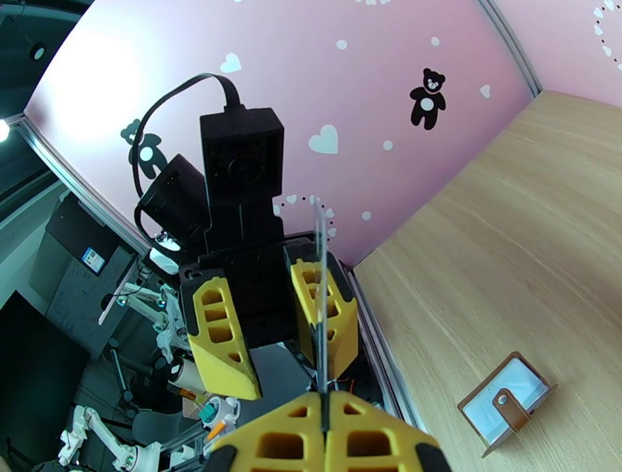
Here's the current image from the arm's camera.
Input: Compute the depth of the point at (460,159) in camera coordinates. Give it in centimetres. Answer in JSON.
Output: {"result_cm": 75.2}
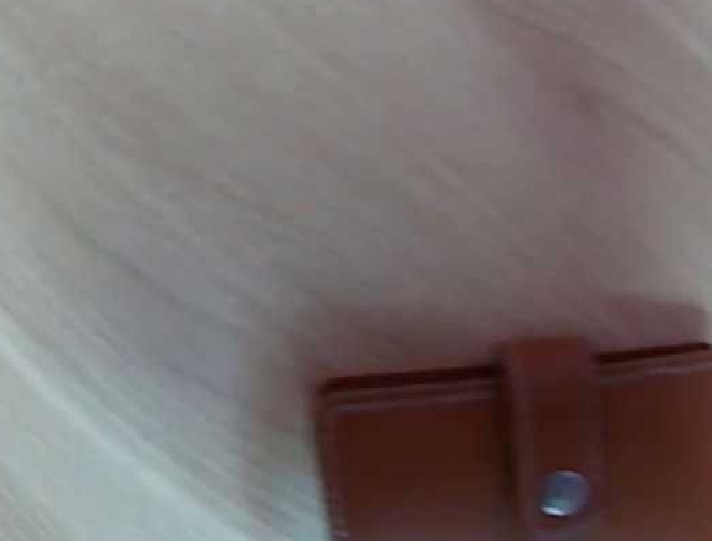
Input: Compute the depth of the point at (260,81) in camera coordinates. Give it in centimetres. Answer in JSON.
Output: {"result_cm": 13.5}
